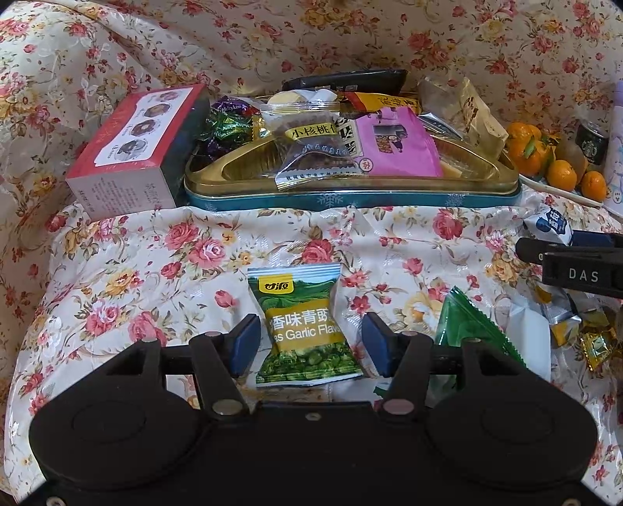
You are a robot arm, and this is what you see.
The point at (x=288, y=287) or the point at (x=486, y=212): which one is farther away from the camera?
the point at (x=486, y=212)
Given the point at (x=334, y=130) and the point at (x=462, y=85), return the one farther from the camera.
the point at (x=462, y=85)
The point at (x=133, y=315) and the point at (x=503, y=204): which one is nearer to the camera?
the point at (x=133, y=315)
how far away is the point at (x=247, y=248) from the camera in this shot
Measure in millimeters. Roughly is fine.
197 mm
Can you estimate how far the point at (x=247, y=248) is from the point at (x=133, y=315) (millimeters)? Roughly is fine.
92 mm
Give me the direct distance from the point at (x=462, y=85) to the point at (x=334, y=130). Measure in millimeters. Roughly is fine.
214 mm
